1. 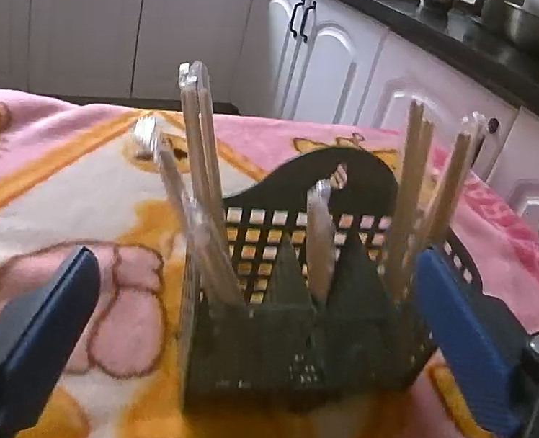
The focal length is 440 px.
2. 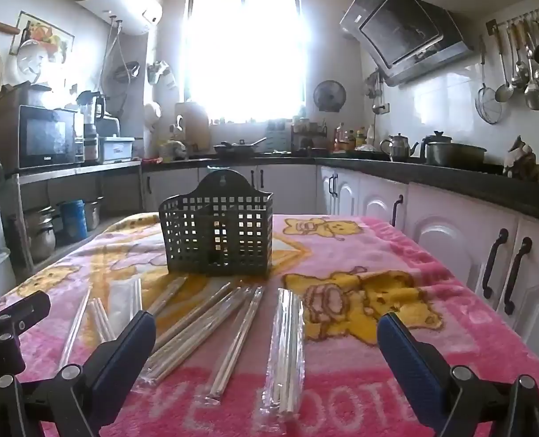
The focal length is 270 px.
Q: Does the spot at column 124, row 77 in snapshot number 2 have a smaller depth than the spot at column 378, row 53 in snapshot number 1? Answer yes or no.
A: no
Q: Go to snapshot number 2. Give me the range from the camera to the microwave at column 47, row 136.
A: 839 millimetres
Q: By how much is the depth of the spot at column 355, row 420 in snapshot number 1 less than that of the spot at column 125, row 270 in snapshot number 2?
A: 146 millimetres
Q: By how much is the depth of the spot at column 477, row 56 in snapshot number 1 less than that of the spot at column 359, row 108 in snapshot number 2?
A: 1610 millimetres
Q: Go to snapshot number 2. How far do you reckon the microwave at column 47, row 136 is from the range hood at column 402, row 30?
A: 1831 millimetres
